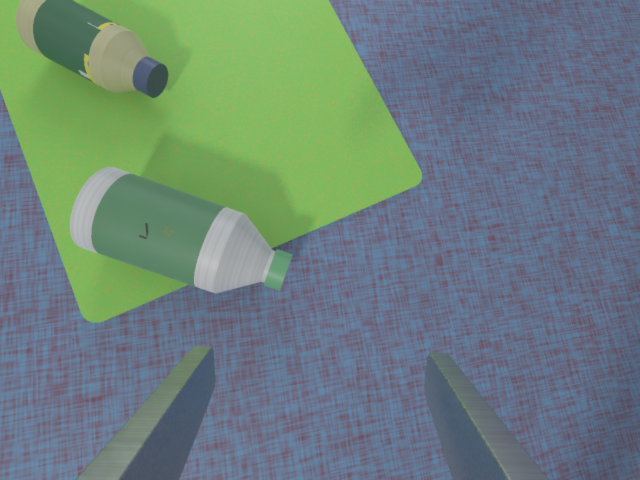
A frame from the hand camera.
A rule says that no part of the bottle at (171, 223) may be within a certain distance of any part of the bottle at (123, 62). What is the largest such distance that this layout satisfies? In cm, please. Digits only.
7.5
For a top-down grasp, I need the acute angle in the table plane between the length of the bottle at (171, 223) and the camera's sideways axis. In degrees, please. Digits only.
18
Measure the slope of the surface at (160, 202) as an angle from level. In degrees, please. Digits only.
24
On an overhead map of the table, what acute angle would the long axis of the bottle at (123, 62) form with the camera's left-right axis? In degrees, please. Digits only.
26
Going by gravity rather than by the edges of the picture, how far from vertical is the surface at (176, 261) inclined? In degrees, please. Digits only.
49
